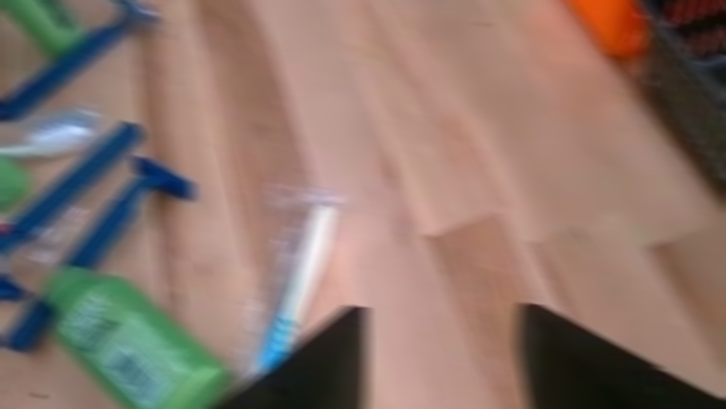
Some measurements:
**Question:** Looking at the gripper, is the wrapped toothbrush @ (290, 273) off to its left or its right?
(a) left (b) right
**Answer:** a

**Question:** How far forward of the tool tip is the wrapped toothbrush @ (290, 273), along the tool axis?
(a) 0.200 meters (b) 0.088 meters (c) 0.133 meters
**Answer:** c

